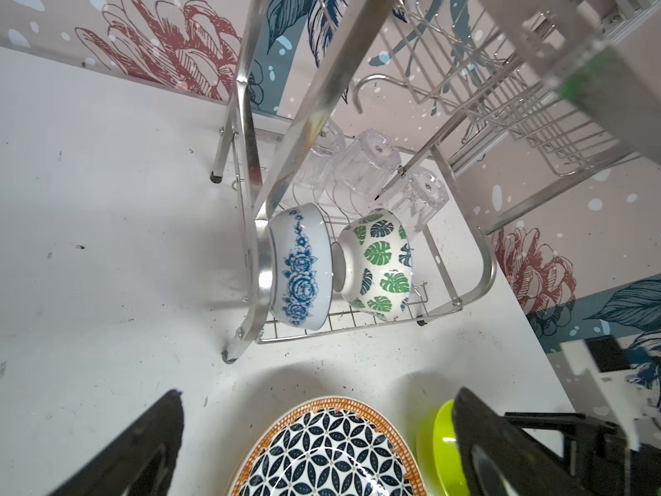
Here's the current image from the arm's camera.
To point right at the patterned plate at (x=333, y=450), I need to shift nineteen millimetres to the right and two hundred seventeen millimetres down.
The lateral correction needed for the blue-floral bowl at (x=297, y=228) is to the left.
The axial distance from the jaws to the blue-floral bowl at (x=297, y=228) is one hundred fifty-seven millimetres.
The range from the camera to the patterned plate is two hundred eighty-four millimetres.
